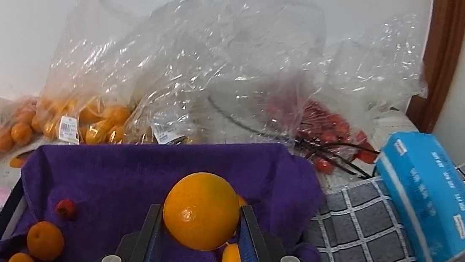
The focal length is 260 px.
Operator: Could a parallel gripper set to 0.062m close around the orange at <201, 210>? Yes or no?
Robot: Yes
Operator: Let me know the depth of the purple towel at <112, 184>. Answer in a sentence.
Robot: Its depth is about 0.298m.
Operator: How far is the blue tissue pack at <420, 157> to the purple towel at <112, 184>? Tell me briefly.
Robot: Looks like 0.351m.
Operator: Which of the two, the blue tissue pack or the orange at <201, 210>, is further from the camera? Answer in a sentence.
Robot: That would be the blue tissue pack.
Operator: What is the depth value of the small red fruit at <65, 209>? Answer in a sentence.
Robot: Its depth is about 0.253m.
